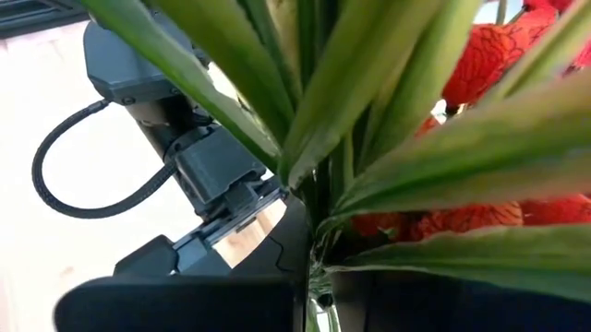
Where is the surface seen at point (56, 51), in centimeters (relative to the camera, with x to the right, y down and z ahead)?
(-30.9, -14.6, 38.6)

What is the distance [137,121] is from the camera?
210 millimetres

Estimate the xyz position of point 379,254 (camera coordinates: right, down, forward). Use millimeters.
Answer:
(19, 20, 65)

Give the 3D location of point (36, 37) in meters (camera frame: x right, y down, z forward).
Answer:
(-0.342, -0.167, 0.393)

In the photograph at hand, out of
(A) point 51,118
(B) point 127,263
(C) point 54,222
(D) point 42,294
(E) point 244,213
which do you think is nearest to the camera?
(B) point 127,263

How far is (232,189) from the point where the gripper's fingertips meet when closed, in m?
0.105

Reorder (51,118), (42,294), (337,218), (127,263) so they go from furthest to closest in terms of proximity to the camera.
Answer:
1. (51,118)
2. (42,294)
3. (127,263)
4. (337,218)

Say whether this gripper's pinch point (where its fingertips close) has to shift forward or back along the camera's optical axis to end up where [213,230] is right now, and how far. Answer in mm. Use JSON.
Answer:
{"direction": "forward", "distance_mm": 96}

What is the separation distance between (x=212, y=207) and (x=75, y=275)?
16.9 centimetres

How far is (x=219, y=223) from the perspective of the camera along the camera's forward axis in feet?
0.687

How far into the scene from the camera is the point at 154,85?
0.594ft

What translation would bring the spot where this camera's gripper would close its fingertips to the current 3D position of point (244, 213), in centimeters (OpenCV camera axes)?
(-4.6, 1.8, 10.8)

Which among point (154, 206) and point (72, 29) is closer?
point (154, 206)

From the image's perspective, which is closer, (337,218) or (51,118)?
(337,218)

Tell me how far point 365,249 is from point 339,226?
13 mm

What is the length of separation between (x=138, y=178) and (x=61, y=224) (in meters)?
0.078

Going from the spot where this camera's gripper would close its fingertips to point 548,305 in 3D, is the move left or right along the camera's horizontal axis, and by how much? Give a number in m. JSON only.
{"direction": "right", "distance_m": 0.019}

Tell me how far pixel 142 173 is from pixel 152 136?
0.131 meters

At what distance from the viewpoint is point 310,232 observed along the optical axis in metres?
0.082

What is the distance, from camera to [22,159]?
311 millimetres

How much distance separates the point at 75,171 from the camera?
31.0 cm

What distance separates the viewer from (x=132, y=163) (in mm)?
320

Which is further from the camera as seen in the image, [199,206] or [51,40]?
[51,40]

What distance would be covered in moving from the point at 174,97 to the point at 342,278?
169 millimetres

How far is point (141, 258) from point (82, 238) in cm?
15.2

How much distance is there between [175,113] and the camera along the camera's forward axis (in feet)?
0.648

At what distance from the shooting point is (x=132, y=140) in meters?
0.334
